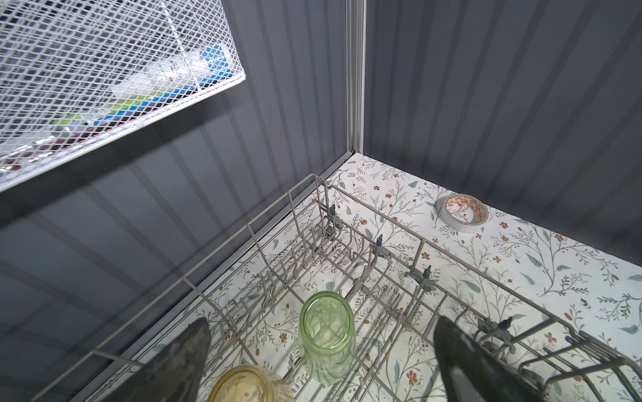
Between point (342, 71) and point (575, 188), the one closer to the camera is point (575, 188).
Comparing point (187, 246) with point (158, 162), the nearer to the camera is point (158, 162).
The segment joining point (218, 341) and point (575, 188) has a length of 74.3 centimeters.
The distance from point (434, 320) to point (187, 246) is 48.2 centimeters.
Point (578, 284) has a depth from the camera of 40.5 centimeters.
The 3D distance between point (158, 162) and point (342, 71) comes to 47.8 centimeters.
